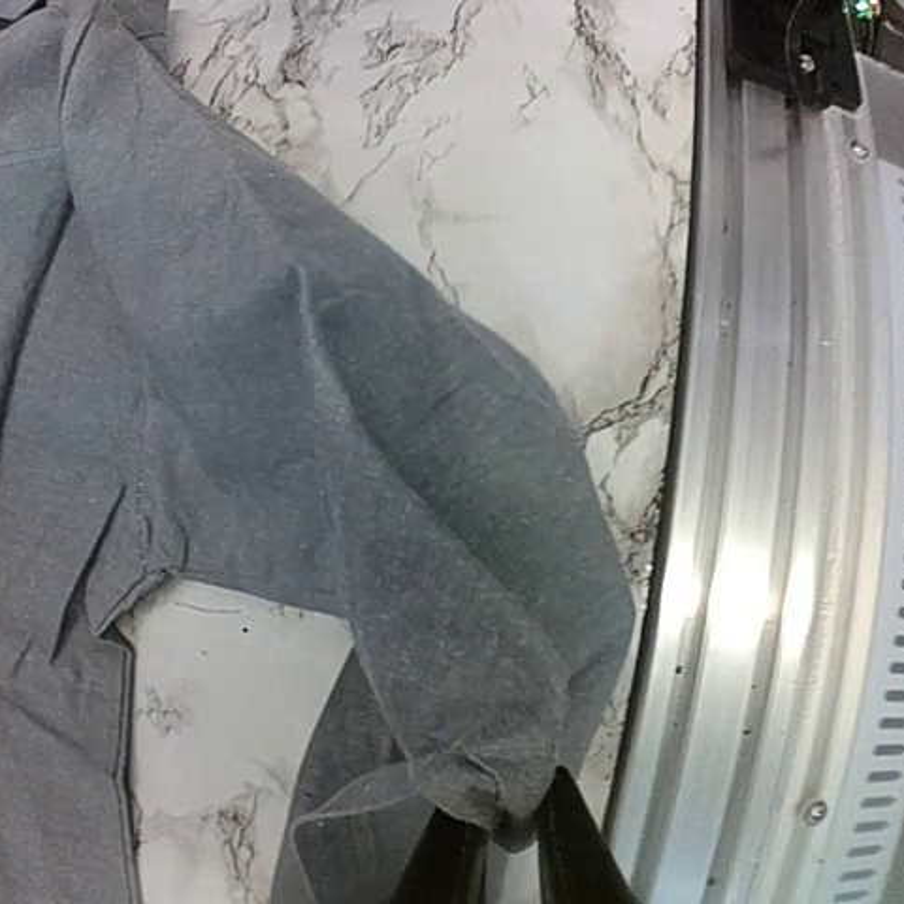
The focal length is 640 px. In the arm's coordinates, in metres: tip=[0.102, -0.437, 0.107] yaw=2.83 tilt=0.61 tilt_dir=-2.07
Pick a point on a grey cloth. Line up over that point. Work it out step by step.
Grey cloth: pixel (200, 419)
Spot straight below the gripper: (513, 795)
Error right in the image ≈ -0.080 m
Error up in the image ≈ 0.080 m
Image right, in the arm's axes = (cos(yaw), sin(yaw)) = (cos(2.83), sin(2.83)) = (-0.952, 0.307)
Image up, in the arm's axes = (-sin(yaw), cos(yaw)) = (-0.307, -0.952)
Move = error right × image right + error up × image up = -0.080 × (-0.952, 0.307) + 0.080 × (-0.307, -0.952) = (0.052, -0.101) m
New position = tip + move = (0.102, -0.437) + (0.052, -0.101) = (0.154, -0.538) m
Distance to move = √(0.052² + (-0.101)²) = 0.114 m
Lined up to begin with (within 0.02 m)? 0.114 ≥ 0.02, so no
